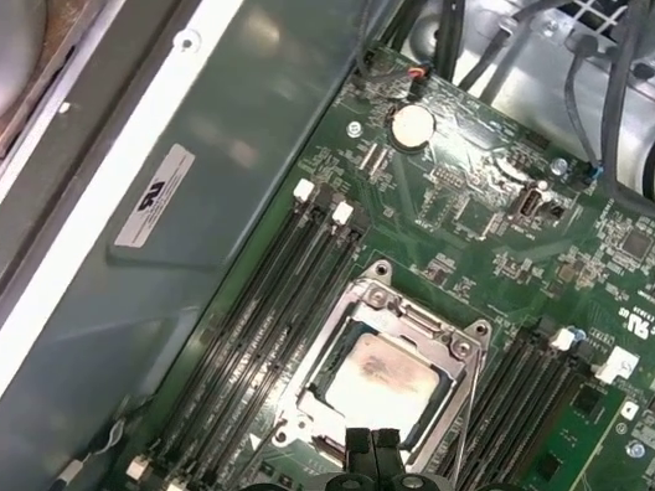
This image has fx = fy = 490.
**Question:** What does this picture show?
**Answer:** It shows the inside of an open computer, with dark gripper fingers above a green motherboard and its processor.

**Question:** Depth reading at the thin lever located at column 467, row 412?
**Answer:** Estimated at 228 millimetres.

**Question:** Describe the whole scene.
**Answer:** The camera looks down into an open computer case at a green circuit board. A shiny processor sits in a metal socket with long dark memory slots on either side, and a round coin battery is near the top of the board. A grey metal case wall with a white label runs along the left, and dark cables cross the top right.

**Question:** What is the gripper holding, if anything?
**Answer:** The gripper doesn't appear to be holding anything.

